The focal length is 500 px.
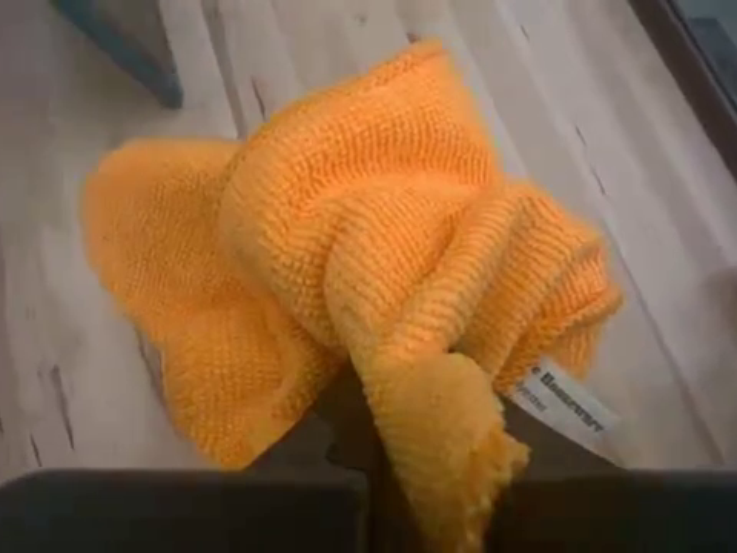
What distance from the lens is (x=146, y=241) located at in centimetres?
13.1

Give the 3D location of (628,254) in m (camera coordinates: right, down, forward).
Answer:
(0.168, -0.014, 0.329)

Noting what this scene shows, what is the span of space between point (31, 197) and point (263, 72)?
14.5 centimetres

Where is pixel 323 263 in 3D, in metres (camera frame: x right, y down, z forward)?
(-0.009, -0.003, 0.100)

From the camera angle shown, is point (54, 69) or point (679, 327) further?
point (679, 327)

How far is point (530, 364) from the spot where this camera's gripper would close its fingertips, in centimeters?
3.0

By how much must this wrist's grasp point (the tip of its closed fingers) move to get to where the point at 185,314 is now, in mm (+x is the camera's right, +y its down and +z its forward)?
(-52, -10, 15)

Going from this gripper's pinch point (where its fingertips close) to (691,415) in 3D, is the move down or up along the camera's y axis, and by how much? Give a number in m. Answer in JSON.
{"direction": "down", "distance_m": 0.062}

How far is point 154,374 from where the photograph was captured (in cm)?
22.0

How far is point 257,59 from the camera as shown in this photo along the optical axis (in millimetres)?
299

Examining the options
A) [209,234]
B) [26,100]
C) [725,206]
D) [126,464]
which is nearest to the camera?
[209,234]

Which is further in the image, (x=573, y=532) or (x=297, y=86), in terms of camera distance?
(x=297, y=86)

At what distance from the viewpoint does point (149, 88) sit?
0.266 metres

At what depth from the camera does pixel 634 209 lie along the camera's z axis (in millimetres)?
346

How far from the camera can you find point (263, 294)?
0.112 metres

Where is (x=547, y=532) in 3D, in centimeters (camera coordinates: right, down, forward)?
(1.7, 2.4, 4.7)

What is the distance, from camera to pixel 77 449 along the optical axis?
20.0 cm

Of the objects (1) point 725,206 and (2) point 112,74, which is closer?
(2) point 112,74

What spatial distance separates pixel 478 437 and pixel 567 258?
0.059 metres

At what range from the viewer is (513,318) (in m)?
0.106

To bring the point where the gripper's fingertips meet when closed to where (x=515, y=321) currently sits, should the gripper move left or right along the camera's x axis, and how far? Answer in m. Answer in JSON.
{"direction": "right", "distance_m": 0.025}

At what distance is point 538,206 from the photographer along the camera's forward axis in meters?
0.113

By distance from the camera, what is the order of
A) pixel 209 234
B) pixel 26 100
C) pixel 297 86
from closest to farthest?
1. pixel 209 234
2. pixel 26 100
3. pixel 297 86

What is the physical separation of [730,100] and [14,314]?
1.657ft

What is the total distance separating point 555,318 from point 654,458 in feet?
0.725

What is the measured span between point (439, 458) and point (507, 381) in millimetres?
46
